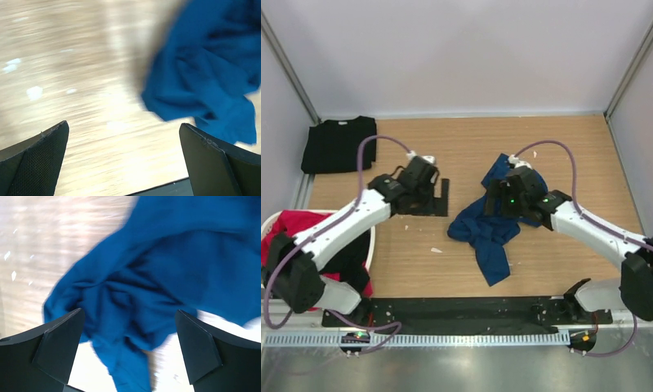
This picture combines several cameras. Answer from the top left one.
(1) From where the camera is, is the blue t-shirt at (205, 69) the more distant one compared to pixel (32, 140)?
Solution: Yep
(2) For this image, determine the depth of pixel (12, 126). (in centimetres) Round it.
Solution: 26 centimetres
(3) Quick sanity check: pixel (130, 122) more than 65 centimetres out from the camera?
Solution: Nope
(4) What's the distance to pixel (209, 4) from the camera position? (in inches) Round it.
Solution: 10 inches
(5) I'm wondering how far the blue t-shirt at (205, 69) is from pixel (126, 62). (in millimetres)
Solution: 108 millimetres
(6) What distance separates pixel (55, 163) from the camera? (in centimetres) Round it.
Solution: 12 centimetres
